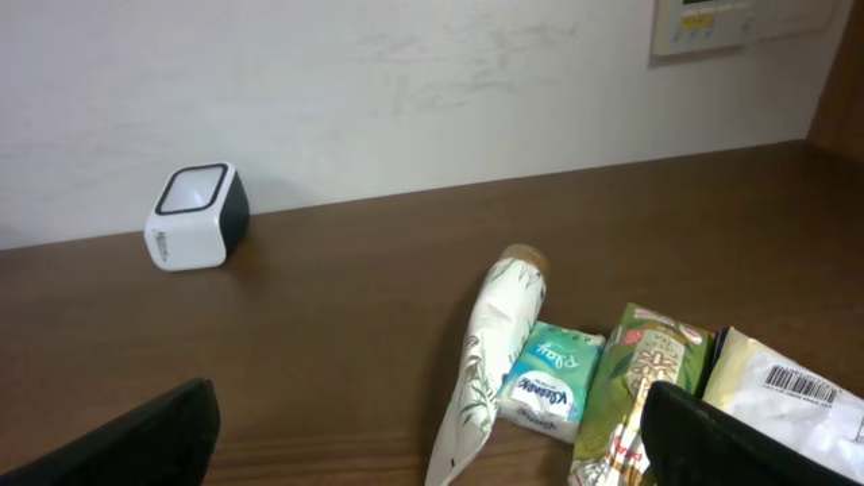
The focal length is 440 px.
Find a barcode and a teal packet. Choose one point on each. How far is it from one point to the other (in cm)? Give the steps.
Barcode: at (785, 378), depth ≈ 21.6 cm
Teal packet: at (547, 384), depth ≈ 26.6 cm
Gap across the image ≈ 10.7 cm
Depth gap = 26.6 - 21.6 = 5.0 cm
Total distance = √(gap across the image² + depth gap²) = √(10.7² + 5.0²) = 11.8 cm
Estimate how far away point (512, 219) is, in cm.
52.5
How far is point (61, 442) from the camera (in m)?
0.316
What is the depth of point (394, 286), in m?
0.434
